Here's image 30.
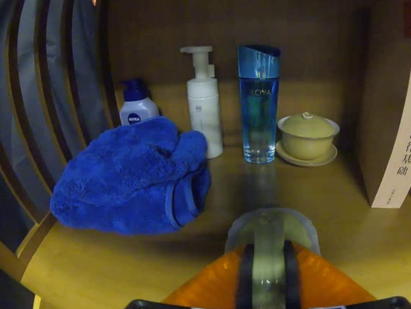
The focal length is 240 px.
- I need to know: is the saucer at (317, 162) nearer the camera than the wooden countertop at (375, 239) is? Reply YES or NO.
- NO.
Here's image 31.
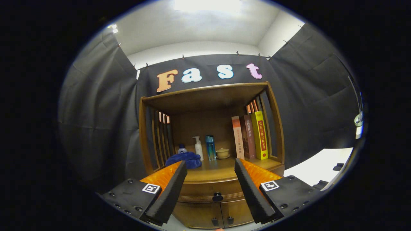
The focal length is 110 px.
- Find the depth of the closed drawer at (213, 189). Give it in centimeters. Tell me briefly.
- 31.2cm from the camera.
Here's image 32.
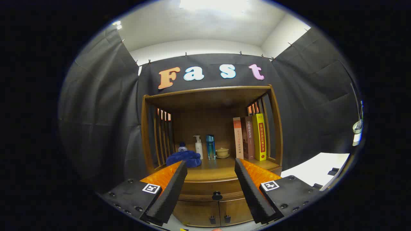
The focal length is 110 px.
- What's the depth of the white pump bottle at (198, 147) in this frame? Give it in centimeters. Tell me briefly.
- Roughly 67.5cm from the viewpoint.
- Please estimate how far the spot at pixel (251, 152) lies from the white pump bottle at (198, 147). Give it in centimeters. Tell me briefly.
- Just about 33.6cm.
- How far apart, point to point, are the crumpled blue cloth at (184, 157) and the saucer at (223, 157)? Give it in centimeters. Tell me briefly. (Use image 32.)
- Straight line: 25.2cm.
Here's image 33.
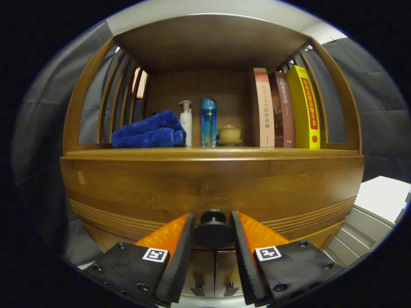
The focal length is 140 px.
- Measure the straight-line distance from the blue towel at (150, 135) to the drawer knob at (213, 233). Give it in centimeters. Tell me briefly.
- Roughly 27.7cm.
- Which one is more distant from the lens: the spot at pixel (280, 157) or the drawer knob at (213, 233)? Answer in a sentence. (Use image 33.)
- The spot at pixel (280, 157) is deeper.
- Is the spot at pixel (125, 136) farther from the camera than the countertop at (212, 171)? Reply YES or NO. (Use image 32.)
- YES.
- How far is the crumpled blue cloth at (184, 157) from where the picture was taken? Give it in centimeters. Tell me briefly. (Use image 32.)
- 50.8cm.
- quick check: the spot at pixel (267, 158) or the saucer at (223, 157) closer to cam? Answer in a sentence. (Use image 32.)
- That's the spot at pixel (267, 158).
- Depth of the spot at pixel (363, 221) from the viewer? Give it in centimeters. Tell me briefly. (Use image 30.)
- Somewhere near 20.6cm.
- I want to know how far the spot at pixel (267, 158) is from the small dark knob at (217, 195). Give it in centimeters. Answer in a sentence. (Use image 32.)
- I get 33.3cm.
